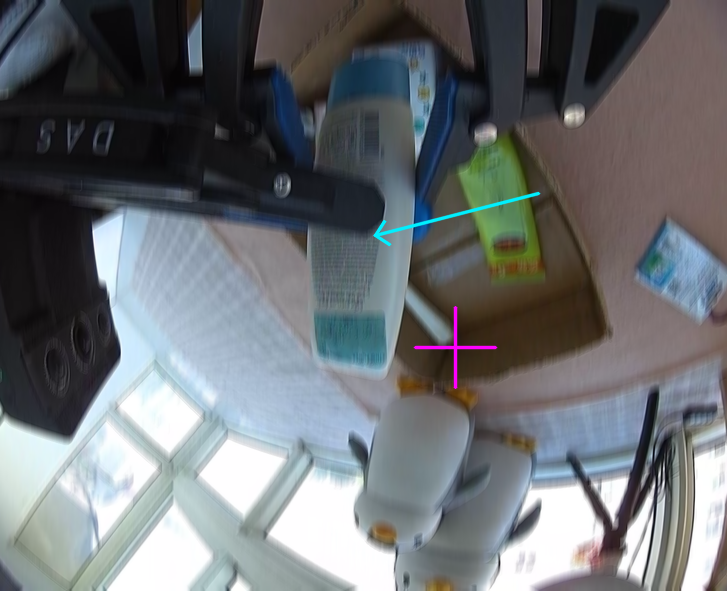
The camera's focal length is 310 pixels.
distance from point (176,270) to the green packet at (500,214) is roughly 56 cm
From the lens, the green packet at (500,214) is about 19 cm away.
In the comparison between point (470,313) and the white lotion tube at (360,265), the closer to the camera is the white lotion tube at (360,265).
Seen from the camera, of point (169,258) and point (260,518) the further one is point (260,518).
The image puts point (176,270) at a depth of 52 cm.
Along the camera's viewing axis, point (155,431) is 111 cm out.
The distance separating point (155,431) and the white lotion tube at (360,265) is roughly 154 cm.
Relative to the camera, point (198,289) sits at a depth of 52 cm.
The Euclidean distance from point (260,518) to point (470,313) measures 79 cm.
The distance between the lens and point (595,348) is 24 cm.
